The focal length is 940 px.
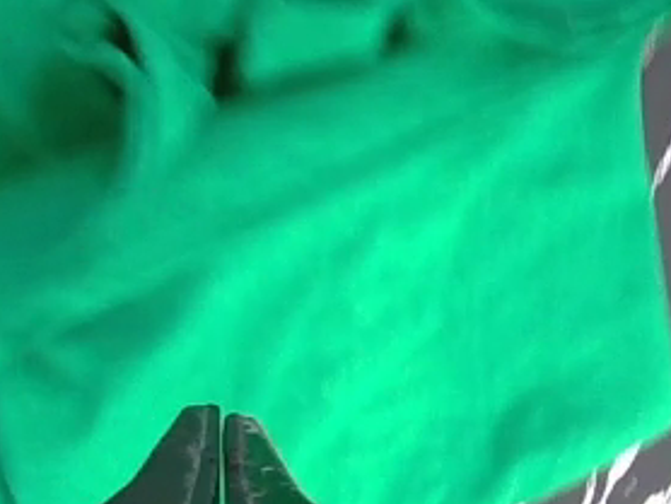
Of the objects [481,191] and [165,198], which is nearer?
[165,198]

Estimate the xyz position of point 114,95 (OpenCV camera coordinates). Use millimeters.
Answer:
(-48, -34, 202)

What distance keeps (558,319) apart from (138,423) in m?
0.14

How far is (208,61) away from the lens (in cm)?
21.3

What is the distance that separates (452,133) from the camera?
9.77 inches

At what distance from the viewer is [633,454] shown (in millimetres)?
366

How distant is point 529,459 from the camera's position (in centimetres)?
30.0

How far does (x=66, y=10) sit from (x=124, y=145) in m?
0.03

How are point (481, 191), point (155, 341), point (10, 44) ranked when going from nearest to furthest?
1. point (10, 44)
2. point (155, 341)
3. point (481, 191)

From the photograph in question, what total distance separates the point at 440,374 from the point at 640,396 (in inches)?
3.28

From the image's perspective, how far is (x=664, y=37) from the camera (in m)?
0.31

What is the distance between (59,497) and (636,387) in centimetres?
19.6

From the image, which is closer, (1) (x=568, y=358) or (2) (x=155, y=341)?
(2) (x=155, y=341)

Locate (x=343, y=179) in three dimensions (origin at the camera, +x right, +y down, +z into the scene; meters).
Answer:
(0.001, -0.017, 0.231)

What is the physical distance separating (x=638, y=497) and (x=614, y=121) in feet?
0.54

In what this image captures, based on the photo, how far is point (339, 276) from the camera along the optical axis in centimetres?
24.2

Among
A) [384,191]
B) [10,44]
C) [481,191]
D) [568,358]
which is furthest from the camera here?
[568,358]

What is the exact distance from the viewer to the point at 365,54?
22.4 centimetres

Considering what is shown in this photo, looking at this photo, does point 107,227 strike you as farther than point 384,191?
No

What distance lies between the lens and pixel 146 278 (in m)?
0.20

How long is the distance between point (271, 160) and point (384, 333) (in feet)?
0.22

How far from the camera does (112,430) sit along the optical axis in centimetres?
21.0

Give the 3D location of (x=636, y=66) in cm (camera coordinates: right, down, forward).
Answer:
(8.6, -5.3, 28.6)
